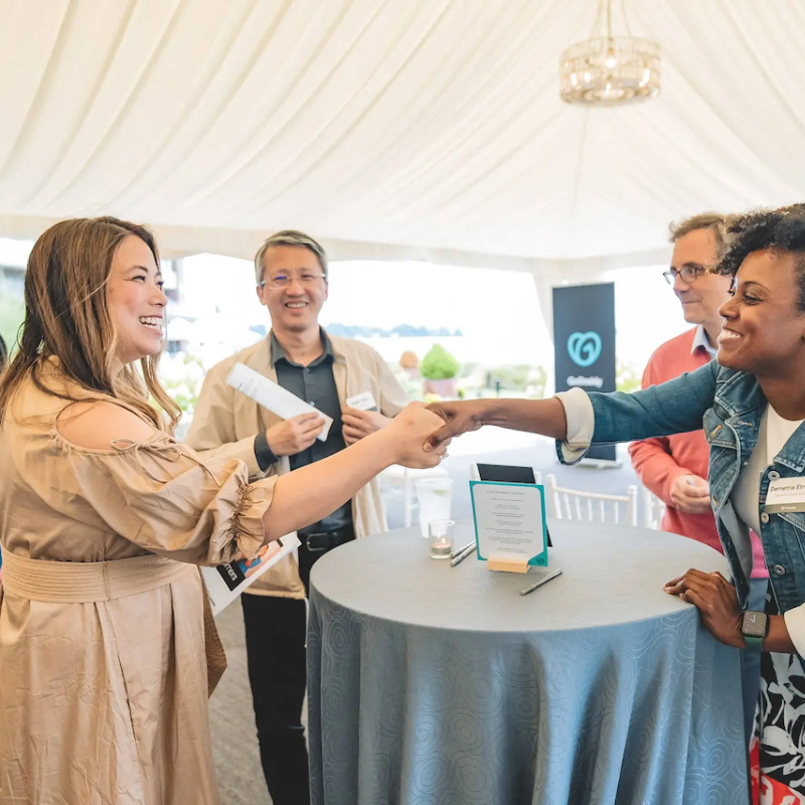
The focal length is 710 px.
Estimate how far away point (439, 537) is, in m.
1.736
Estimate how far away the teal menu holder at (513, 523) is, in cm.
155.0
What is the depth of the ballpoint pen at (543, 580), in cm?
148.2
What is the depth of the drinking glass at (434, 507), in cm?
181.7
